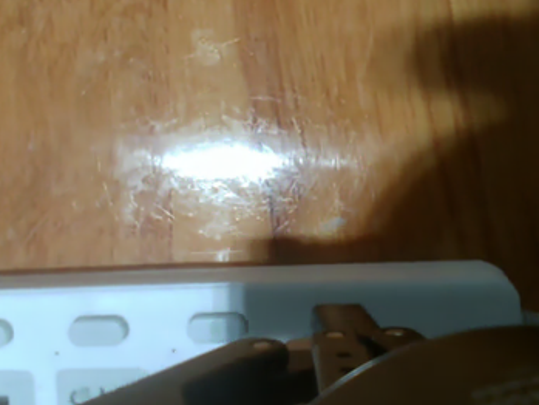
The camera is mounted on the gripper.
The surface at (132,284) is 1.3 in above the table.
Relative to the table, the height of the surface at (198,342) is 1.3 in.
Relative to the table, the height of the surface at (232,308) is 1.3 in.
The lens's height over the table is 10.5 in.
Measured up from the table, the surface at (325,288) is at 1.3 in.
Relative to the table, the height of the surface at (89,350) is 1.3 in.
